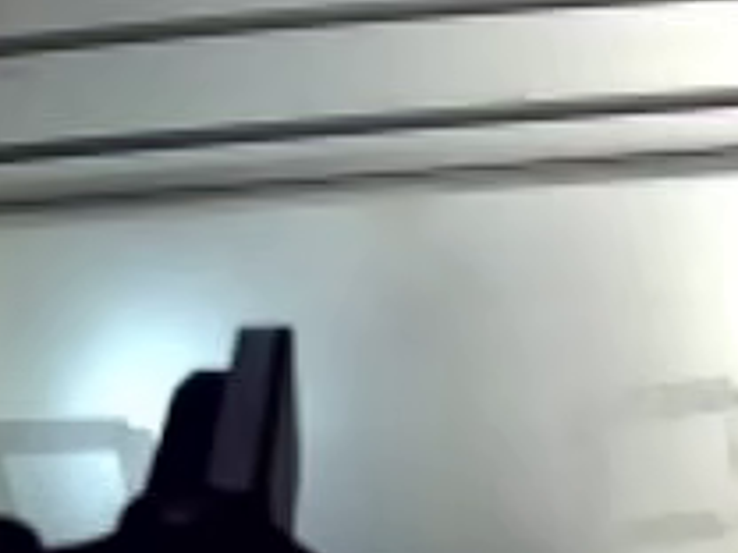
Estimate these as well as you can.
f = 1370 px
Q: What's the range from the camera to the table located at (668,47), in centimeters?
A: Around 56.6 cm.
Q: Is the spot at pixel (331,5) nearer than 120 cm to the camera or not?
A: yep
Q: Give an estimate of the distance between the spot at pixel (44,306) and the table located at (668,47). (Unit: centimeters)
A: Looks like 30.2 cm.
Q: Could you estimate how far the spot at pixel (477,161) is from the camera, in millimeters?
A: Roughly 593 mm.
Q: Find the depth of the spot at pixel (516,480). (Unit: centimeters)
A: 65.9 cm.
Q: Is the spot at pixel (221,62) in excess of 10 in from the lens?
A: yep
